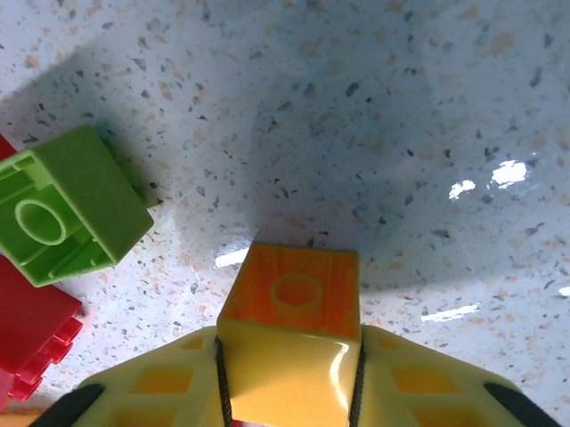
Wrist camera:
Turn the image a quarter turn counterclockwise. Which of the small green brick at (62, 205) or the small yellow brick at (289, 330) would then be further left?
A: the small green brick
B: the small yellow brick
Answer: A
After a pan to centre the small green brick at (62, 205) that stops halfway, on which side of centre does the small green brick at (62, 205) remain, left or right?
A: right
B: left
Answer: B
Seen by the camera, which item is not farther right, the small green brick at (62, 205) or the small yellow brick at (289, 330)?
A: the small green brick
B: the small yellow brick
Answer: A
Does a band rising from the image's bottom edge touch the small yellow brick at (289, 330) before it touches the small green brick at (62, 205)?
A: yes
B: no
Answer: A
